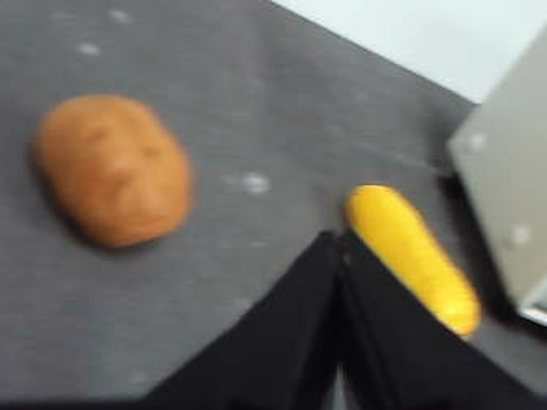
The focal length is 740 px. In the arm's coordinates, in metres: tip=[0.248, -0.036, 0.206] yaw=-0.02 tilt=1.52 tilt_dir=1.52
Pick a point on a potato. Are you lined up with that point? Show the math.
Potato: at (115, 168)
Spot straight below the gripper: below the image
Gap right in the image ≈ -0.039 m
Gap up in the image ≈ 0.209 m
Image right, in the arm's axes = (cos(yaw), sin(yaw)) = (cos(-0.02), sin(-0.02)) = (1.000, -0.020)
Image up, in the arm's axes = (-sin(yaw), cos(yaw)) = (0.020, 1.000)
Move = gap right × image right + gap up × image up = -0.039 × (1.000, -0.020) + 0.209 × (0.020, 1.000) = (-0.035, 0.210) m
New position = tip + move = (0.248, -0.036) + (-0.035, 0.210) = (0.213, 0.174) m
Distance to move = √((-0.035)² + 0.210²) = 0.213 m
Lined up (within 0.02 m)? 0.213 ≥ 0.02, so no
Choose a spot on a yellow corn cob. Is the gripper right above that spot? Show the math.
Yellow corn cob: at (380, 214)
Spot straight below the gripper: below the image
Gap right in the image ≈ 0.126 m
Gap up in the image ≈ 0.325 m
Image right, in the arm's axes = (cos(yaw), sin(yaw)) = (cos(-0.02), sin(-0.02)) = (1.000, -0.020)
Image up, in the arm's axes = (-sin(yaw), cos(yaw)) = (0.020, 1.000)
Move = gap right × image right + gap up × image up = 0.126 × (1.000, -0.020) + 0.325 × (0.020, 1.000) = (0.133, 0.322) m
New position = tip + move = (0.248, -0.036) + (0.133, 0.322) = (0.381, 0.286) m
Distance to move = √(0.133² + 0.322²) = 0.348 m
Lined up (within 0.02 m)? 0.348 ≥ 0.02, so no
